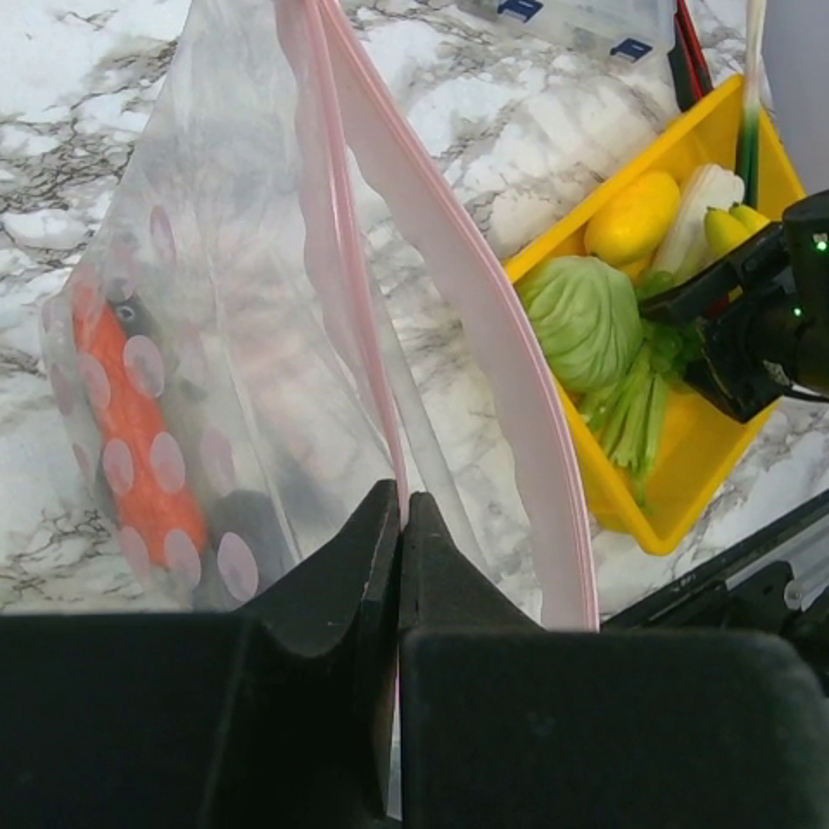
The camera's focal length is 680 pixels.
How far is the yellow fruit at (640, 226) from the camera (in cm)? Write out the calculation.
Actual size ≈ 5.0 cm
Opposite edges: (615, 198), (657, 245)
Size in pixels = √((657 − 615)² + (245 − 198)²) = 63 px
Distance = focal length × actual size / size in pixels = 680 × 5.0 / 63 = 54.0 cm
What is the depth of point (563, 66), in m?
0.572
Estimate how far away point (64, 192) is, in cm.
37.5
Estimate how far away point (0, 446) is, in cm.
35.2
